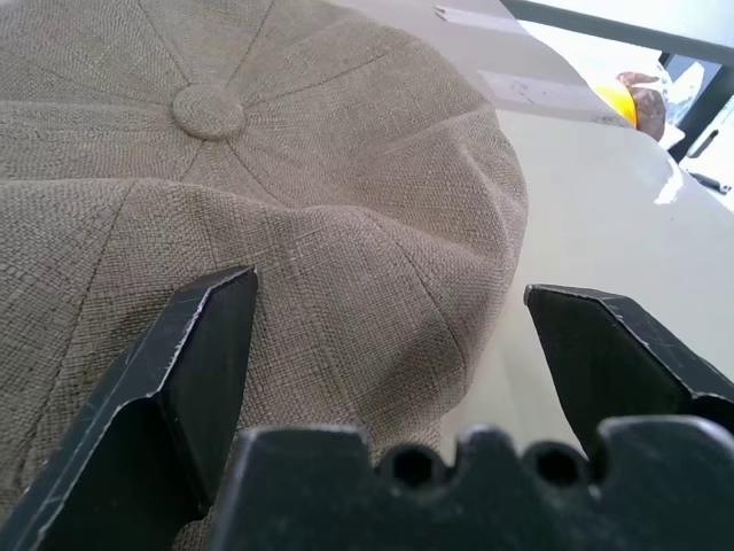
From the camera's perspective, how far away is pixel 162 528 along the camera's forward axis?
61 mm

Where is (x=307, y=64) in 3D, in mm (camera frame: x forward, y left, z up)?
(155, 18, 72)

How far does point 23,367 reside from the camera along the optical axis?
3.11 inches

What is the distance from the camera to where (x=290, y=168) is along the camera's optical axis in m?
0.135

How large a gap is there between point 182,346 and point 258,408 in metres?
0.037

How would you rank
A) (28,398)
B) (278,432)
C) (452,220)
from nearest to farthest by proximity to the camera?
(278,432) < (28,398) < (452,220)

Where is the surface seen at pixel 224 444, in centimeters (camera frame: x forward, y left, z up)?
(7.6, 2.3, -2.9)

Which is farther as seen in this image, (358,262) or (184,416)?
(358,262)

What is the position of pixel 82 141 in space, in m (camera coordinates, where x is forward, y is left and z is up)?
(0.115, 0.072, 0.034)

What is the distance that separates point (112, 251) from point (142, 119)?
56 mm

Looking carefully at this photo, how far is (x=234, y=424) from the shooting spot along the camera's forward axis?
85 millimetres

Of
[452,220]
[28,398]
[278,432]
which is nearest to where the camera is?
[278,432]

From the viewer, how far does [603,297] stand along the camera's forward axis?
0.260 feet

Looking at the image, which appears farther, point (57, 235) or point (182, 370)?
point (57, 235)

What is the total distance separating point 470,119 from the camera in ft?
0.467

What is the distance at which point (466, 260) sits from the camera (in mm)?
110

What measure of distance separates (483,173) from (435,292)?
4.7cm

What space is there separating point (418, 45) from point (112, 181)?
11.7 centimetres

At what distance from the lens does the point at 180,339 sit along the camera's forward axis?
6.4 cm

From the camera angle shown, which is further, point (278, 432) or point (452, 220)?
point (452, 220)

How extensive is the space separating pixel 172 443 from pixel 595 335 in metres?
0.069

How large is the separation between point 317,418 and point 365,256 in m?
0.037

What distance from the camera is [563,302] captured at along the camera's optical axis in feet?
0.292
